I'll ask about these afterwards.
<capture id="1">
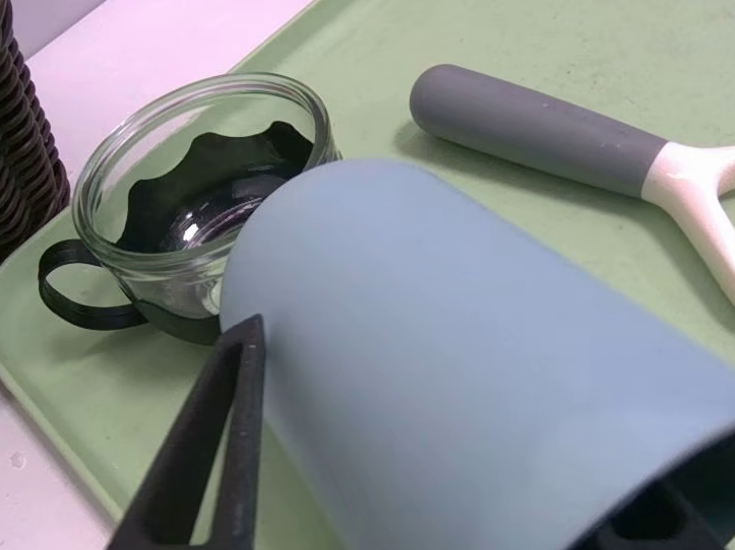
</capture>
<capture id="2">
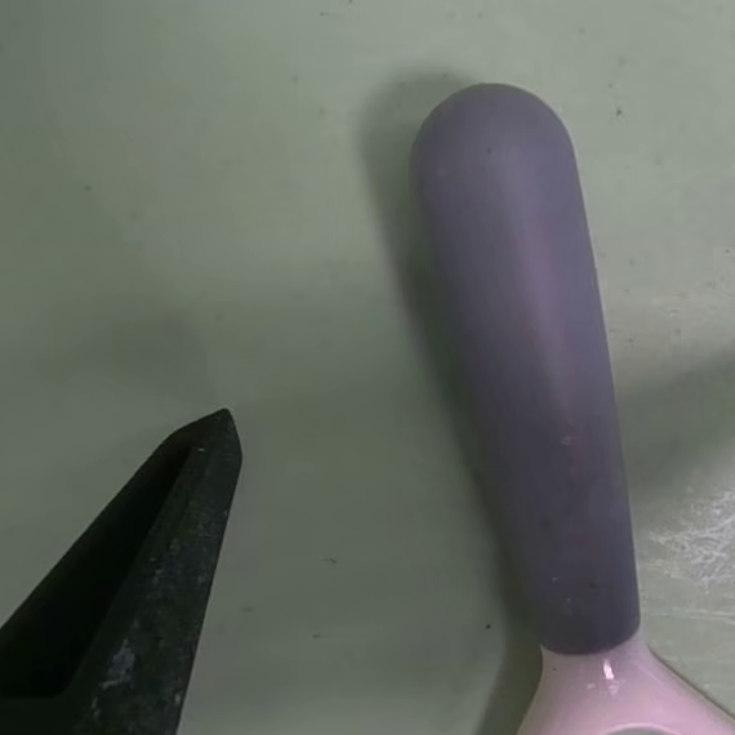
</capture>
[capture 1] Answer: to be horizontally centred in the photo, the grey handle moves left.
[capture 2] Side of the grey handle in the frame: right.
